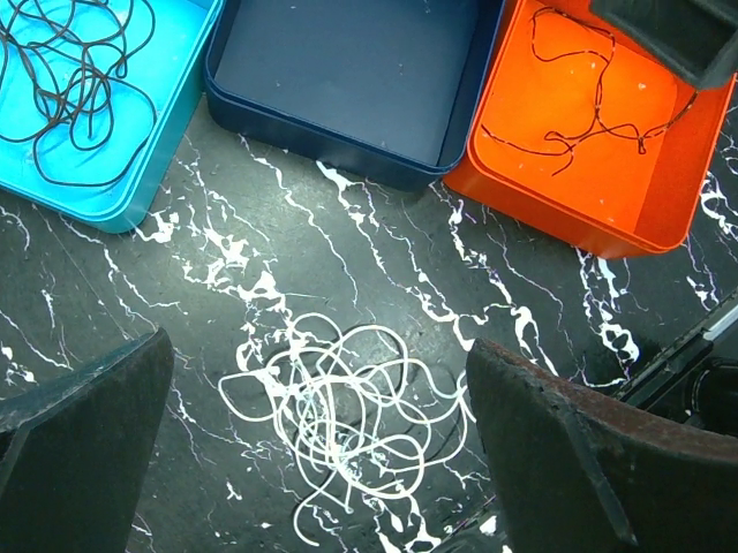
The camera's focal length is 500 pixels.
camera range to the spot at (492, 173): 35.7 centimetres.
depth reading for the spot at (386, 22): 40.1 centimetres.
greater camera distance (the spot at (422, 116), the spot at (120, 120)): The spot at (422, 116).
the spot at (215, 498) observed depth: 34.7 centimetres.
